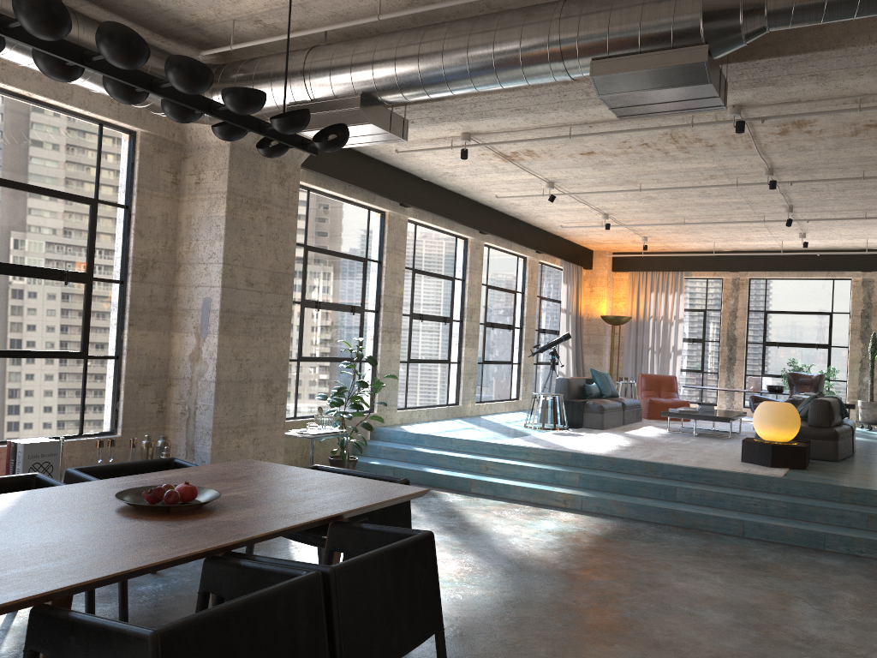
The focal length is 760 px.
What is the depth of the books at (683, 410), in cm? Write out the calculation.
Edges: (668, 409), (697, 409)
Actual size ≈ 41.6 cm
Apparent size = 697 - 668 = 29 px
Distance from the camera = focal length · actual size / apparent size = 760 · 41.6 / 29 = 1090.2 cm
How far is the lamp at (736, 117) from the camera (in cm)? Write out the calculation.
Edges: (733, 105), (740, 134)
Actual size ≈ 25.0 cm
Apparent size = √((740 - 733)² + (134 - 105)²) = 30 px
Distance from the camera = focal length · actual size / apparent size = 760 · 25.0 / 30 = 633.3 cm
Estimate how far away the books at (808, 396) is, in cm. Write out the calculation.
Edges: (787, 399), (824, 394)
Actual size ≈ 52.4 cm
Apparent size = √((824 - 787)² + (399 - 394)²) = 37 px
Distance from the camera = focal length · actual size / apparent size = 760 · 52.4 / 37 = 1076.3 cm
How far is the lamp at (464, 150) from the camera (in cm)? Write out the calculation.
Edges: (465, 132), (465, 159)
Actual size ≈ 27.8 cm
Apparent size = 159 - 132 = 27 px
Distance from the camera = focal length · actual size / apparent size = 760 · 27.8 / 27 = 782.5 cm
